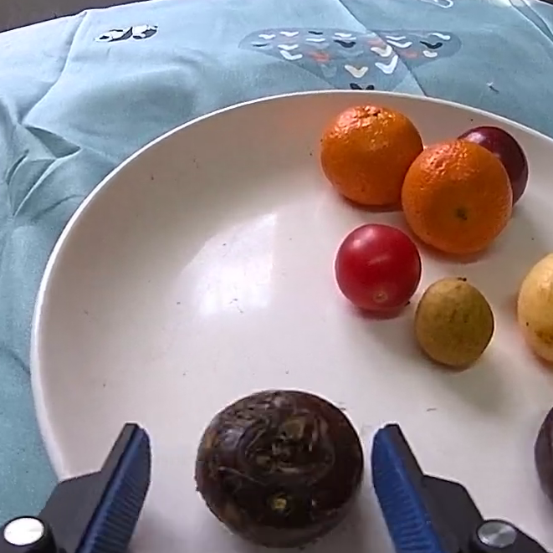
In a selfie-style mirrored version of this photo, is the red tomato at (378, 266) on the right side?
no
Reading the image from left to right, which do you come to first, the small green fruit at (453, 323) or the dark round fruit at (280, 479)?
the dark round fruit
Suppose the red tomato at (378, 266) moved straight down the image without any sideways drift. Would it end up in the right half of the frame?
yes
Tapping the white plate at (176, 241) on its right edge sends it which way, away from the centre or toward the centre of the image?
away from the centre
